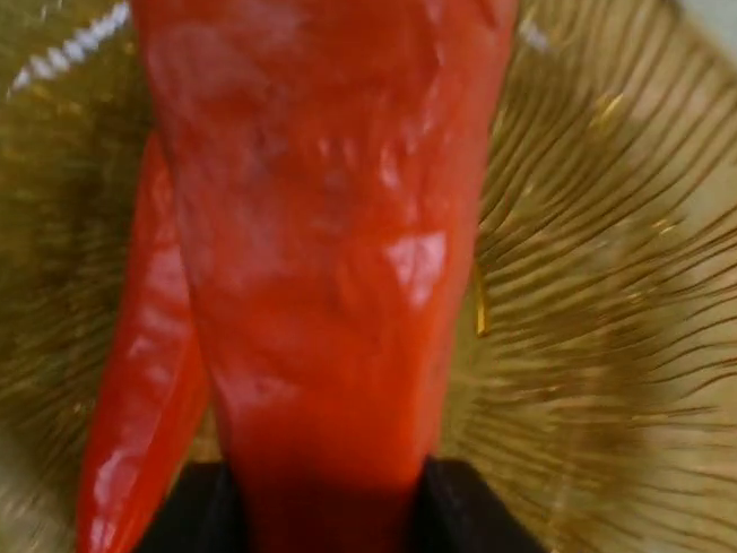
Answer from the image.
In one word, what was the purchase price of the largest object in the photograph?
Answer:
Unknown
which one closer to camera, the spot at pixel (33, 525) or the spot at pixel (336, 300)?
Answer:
The spot at pixel (336, 300).
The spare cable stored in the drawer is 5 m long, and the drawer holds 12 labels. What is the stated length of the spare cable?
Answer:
5 m
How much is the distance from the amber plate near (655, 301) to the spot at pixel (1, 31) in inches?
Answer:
7.1 inches.
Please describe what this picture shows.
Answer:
The picture shows a close-up of a large, glossy red object, which appears to be a pepper, between dark gripper tips, with a slimmer red one beside it over a ridged amber glass plate.
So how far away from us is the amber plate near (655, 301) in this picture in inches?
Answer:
9.3 inches.
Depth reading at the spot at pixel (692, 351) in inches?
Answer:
9.0 inches.
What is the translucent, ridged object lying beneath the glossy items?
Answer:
It is an amber-coloured glass plate or shallow dish.
